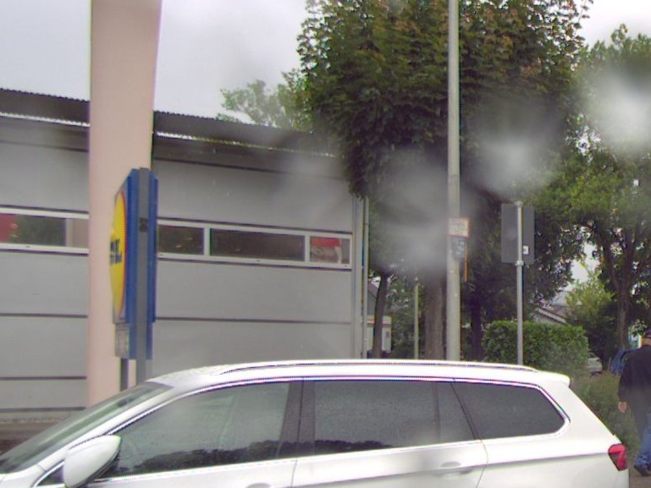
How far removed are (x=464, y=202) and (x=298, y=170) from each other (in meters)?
6.64

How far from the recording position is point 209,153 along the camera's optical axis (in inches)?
635

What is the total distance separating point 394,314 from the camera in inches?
2552

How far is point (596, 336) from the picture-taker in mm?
44649

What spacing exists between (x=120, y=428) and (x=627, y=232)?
1386 inches

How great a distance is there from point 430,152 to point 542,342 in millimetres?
8333

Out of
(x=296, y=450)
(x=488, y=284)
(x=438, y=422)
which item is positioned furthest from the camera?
(x=488, y=284)

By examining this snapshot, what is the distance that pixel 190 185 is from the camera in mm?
16001

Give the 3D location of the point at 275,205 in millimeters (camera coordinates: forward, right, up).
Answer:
(16397, -867, 686)

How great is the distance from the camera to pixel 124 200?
28.0 ft

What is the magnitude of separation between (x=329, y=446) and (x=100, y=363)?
7.42 metres

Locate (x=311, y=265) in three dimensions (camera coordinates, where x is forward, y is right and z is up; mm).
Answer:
(16535, -208, -399)

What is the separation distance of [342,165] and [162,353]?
568 centimetres

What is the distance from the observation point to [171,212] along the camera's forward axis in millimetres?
15823

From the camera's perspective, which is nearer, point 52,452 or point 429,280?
point 52,452

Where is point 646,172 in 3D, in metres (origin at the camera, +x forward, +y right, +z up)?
(17.63, 7.01, 1.57)

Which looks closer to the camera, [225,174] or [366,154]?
[366,154]

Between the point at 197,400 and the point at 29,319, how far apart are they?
38.2 ft

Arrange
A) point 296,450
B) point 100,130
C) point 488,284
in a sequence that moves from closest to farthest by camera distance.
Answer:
point 296,450, point 100,130, point 488,284

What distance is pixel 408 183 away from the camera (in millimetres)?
10376

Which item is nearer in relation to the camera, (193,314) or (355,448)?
(355,448)

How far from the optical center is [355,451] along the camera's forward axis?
13.4 ft

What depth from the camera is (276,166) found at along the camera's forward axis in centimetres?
1645
